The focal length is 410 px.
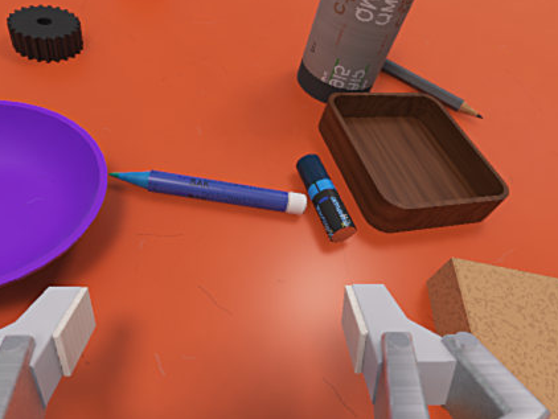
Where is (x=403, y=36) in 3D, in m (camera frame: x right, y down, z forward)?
(0.115, -0.160, 0.383)

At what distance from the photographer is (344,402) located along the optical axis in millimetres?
162

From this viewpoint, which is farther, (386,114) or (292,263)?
(386,114)

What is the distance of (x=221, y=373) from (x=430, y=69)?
0.307m

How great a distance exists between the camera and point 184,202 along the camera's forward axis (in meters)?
0.203

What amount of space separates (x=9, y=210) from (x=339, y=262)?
0.151 metres

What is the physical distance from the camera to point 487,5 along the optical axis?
1.597 ft

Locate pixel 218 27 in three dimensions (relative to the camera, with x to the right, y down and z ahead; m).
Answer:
(-0.047, -0.142, 0.318)

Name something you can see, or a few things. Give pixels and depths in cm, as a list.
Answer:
- tray [409,161]: 26.2 cm
- box [530,341]: 17.1 cm
- gear [45,33]: 23.6 cm
- pencil [427,87]: 31.8 cm
- bottle [360,17]: 23.9 cm
- pen [216,190]: 20.0 cm

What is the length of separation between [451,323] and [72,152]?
0.606 ft

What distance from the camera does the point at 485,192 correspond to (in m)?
0.250

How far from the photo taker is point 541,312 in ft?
0.597

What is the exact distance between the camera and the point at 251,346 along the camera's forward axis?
0.545ft

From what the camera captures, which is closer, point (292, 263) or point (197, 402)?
point (197, 402)

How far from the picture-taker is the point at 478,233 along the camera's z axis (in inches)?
9.45

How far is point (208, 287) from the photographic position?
0.178 meters

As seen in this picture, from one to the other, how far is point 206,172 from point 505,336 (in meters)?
0.155
